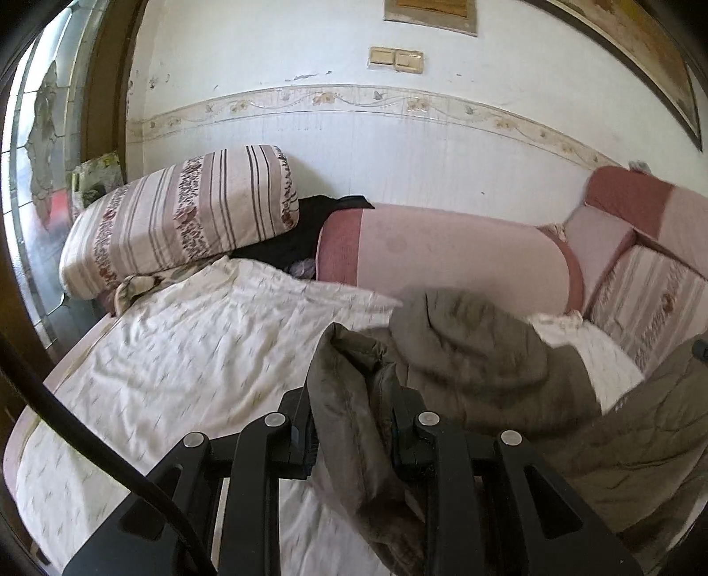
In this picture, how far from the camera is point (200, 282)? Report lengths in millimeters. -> Its depth is about 593 millimeters.
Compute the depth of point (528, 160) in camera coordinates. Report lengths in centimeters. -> 73.1 centimeters, roughly.
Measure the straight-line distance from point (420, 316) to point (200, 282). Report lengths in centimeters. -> About 51.3 centimeters, straight-line.
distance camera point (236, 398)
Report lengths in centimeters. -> Looks like 36.7 centimeters.
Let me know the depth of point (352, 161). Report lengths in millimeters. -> It's 799 millimeters away.
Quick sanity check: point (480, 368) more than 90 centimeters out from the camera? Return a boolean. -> False
